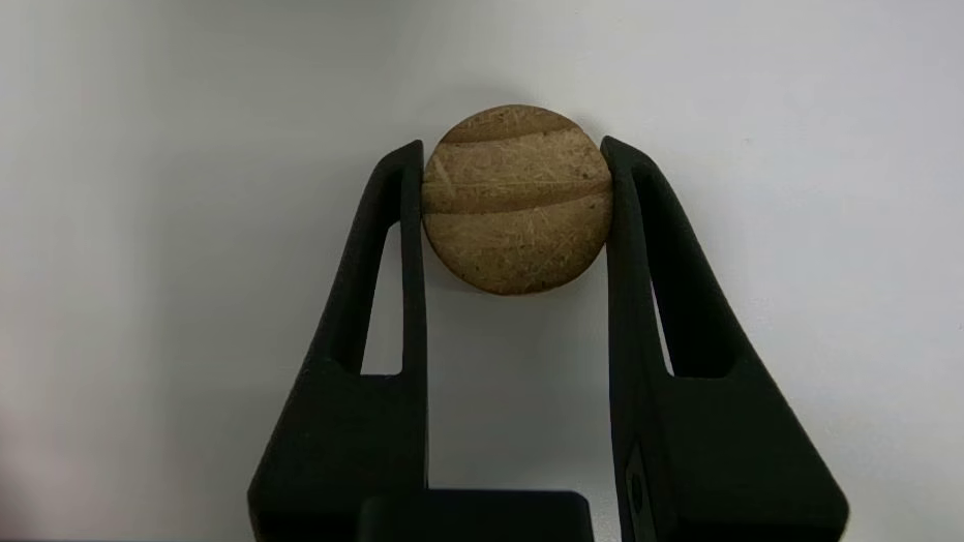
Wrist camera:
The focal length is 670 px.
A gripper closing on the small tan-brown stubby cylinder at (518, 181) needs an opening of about 3.0 centimetres.
